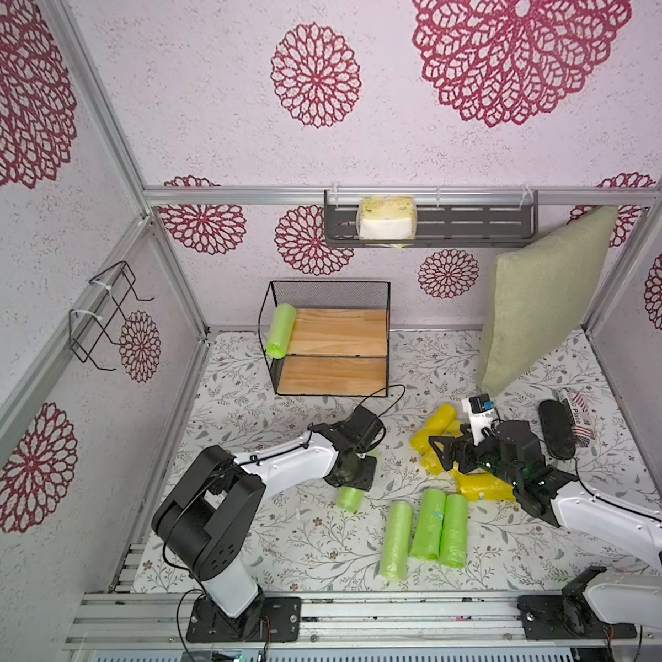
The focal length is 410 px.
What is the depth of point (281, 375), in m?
1.10
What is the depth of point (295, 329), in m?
1.01
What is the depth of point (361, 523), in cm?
87.3
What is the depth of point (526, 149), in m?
0.89
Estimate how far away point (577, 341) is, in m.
1.21
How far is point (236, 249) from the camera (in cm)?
106.7
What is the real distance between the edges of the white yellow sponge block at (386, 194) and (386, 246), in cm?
11.5
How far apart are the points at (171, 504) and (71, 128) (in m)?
0.72
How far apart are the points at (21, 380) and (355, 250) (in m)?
0.74
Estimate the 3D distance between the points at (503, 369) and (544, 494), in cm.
42.5
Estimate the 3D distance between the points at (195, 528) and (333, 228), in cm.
68.0
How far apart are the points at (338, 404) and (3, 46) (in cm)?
86.3
